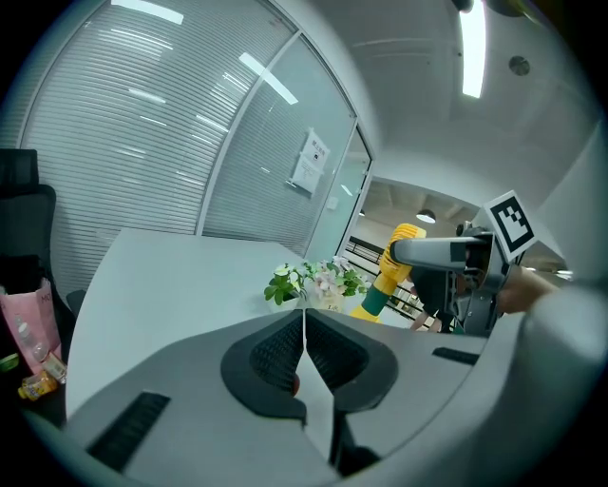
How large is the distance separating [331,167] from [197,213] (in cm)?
124.0

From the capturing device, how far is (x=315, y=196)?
133.8cm

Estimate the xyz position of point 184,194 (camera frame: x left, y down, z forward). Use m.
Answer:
(0.580, -0.233, 0.572)

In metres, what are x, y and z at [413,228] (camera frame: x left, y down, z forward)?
(-0.137, -0.016, 0.151)

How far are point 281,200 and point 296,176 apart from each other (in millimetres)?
224

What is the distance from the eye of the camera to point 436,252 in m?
0.108

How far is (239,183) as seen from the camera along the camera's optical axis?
2.533 feet

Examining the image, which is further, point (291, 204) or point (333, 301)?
point (291, 204)

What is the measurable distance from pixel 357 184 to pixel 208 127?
203.3 cm

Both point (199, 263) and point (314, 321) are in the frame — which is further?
point (199, 263)

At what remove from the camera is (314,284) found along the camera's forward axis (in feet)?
1.389

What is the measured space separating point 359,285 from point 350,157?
172.0cm

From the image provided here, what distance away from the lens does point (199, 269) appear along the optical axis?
0.426m

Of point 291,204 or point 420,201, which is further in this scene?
point 420,201

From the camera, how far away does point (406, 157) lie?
1918 millimetres

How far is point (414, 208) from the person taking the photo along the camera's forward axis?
358.0 cm

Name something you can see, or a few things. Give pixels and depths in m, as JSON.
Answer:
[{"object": "fan", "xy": [391, 270], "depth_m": 0.162}]

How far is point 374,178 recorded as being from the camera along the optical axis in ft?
7.430
